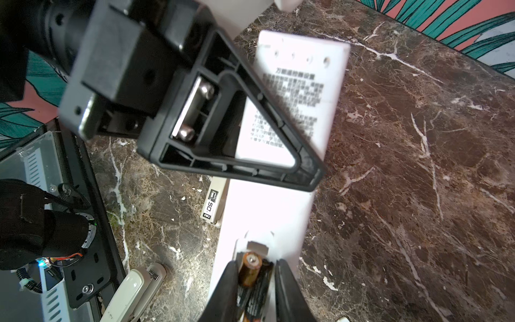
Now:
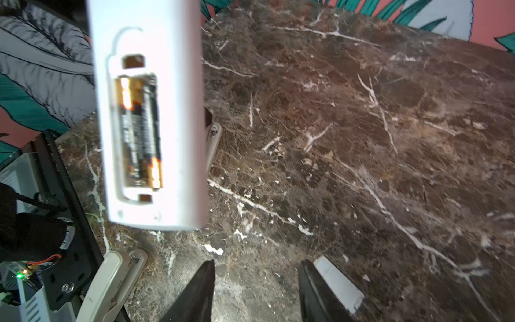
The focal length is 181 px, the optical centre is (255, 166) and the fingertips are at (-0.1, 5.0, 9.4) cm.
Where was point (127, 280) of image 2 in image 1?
[145, 295]
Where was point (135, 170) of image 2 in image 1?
out of view
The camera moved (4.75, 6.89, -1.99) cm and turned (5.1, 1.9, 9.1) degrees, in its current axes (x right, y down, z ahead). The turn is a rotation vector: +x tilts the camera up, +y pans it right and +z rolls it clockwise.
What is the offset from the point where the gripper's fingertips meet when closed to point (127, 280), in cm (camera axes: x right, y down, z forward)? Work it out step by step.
Same point in image 1: (145, 295)
Lens distortion: small
With the camera's turn undone = (145, 295) rotated by (-5.1, -1.9, -9.1) degrees = (153, 342)
Shift in y = 342 - 280 = 62 px
Pixels from centre = 342 - 166 = 176 px
Depth = (focal length * move down - pixels from centre * move ahead) / shift = (181 * 6.89 - 176 * (-1.99)) / 62 = (1247.09 - (-350.24)) / 62 = 1597.33 / 62 = 25.8 cm
Right of the camera ≈ -18.3 cm
Down from the camera ≈ 15.1 cm
From the fingertips = (right, down, depth) - fingertips = (-18.3, 15.1, 25.8) - (-0.1, 5.0, 9.4) = (-18.2, 10.1, 16.4) cm
Between the fingers? no
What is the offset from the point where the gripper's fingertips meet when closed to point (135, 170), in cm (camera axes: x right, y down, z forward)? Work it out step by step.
Same point in image 1: out of view, so can't triangulate
Depth ≈ 8.6 cm
Right of the camera = (x - centre x) * depth / focal length = (135 - 255) * 8.6 / 181 = -5.7 cm
Down from the camera = (y - centre y) * depth / focal length = (170 - 166) * 8.6 / 181 = 0.2 cm
From the fingertips = (right, down, depth) - fingertips = (-5.7, 0.2, 8.6) - (-0.1, 5.0, 9.4) = (-5.6, -4.8, -0.8) cm
Between the fingers? no
